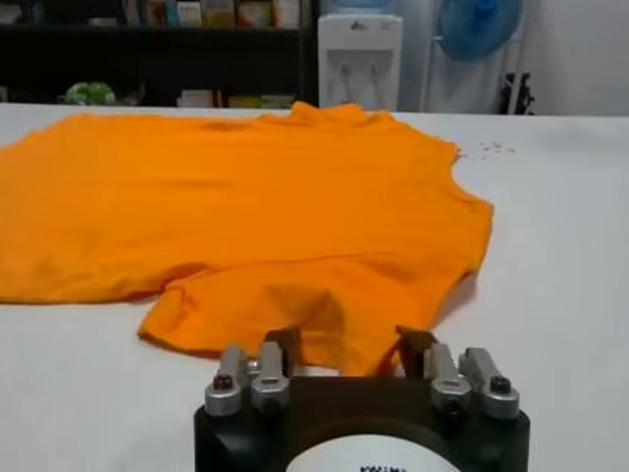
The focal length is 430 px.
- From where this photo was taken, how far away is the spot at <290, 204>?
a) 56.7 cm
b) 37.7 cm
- b)
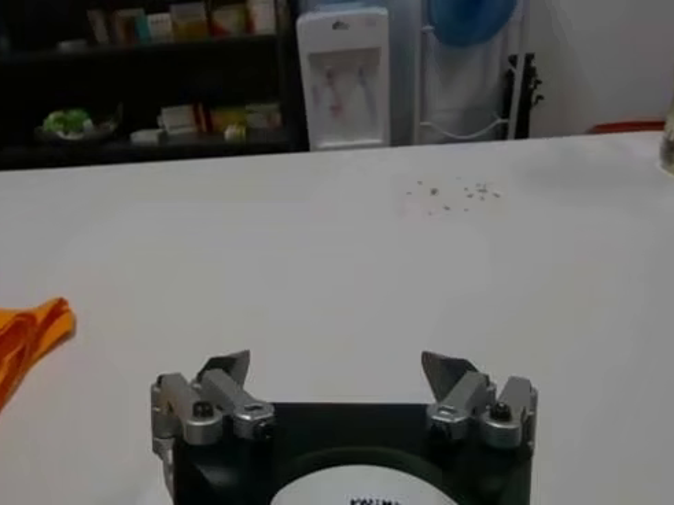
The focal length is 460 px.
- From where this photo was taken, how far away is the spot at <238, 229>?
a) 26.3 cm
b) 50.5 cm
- b)
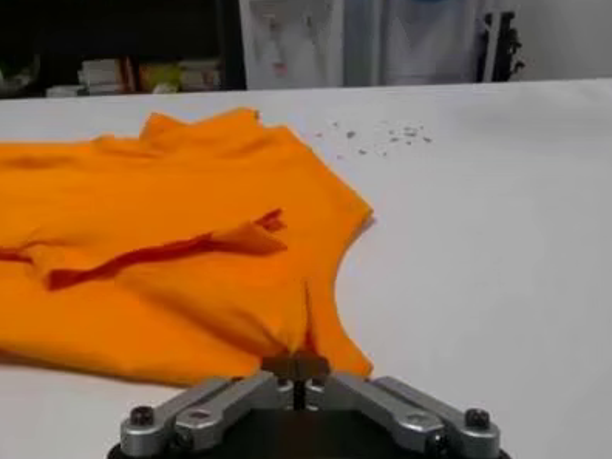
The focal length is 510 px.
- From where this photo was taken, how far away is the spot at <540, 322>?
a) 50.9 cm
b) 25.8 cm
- b)
